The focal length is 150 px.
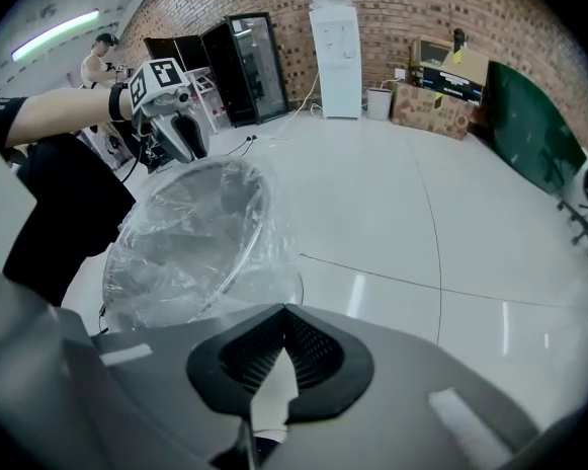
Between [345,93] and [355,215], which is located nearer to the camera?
[355,215]

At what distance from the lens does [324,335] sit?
0.234 feet

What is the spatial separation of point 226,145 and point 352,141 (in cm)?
99.0

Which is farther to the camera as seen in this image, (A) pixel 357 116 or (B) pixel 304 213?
(A) pixel 357 116

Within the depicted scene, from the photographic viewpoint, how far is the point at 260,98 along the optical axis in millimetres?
1135

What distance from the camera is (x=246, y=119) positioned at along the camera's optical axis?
4.331ft

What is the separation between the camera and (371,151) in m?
0.68

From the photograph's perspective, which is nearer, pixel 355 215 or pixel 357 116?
pixel 355 215

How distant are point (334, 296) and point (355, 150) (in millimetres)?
722

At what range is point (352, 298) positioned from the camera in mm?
342

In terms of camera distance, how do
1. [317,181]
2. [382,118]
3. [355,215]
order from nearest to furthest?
1. [355,215]
2. [317,181]
3. [382,118]

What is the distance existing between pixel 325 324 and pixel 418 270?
412mm

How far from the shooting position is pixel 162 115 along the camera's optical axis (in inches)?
6.08

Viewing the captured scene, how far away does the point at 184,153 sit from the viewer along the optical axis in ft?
0.63

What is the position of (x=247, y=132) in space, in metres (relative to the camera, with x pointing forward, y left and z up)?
(1.204, 0.422, 0.949)

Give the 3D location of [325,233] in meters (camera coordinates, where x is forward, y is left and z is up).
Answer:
(0.458, -0.095, 0.004)

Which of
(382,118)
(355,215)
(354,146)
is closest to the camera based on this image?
(355,215)

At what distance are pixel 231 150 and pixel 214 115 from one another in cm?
103.6

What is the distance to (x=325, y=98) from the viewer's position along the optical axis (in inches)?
36.56

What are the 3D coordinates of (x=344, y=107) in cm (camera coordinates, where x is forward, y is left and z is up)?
(94.3, -40.4, 97.6)

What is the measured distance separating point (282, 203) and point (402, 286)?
0.46 m

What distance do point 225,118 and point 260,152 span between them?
1334mm

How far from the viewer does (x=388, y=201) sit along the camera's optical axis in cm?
48.8
